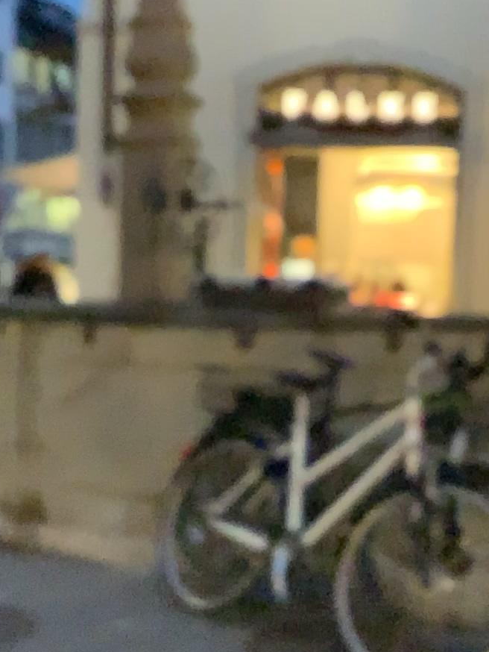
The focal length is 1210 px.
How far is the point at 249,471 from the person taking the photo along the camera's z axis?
15.0 ft

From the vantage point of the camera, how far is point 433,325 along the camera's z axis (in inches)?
166

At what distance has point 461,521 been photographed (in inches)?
149

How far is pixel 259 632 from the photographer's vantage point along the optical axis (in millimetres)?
4250

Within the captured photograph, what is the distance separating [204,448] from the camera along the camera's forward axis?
4901 mm
